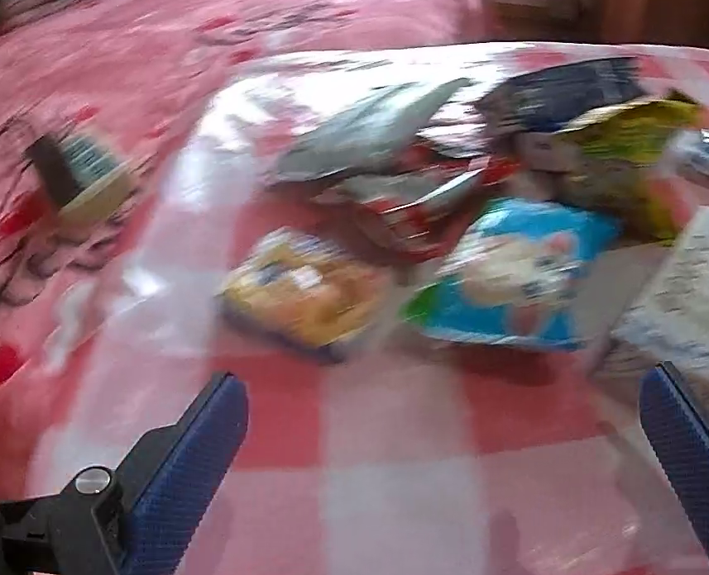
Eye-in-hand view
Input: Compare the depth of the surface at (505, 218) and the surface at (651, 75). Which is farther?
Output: Farther: the surface at (651, 75)
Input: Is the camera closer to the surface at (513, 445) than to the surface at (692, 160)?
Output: Yes.
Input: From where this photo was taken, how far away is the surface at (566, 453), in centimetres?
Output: 17.5 cm, roughly.
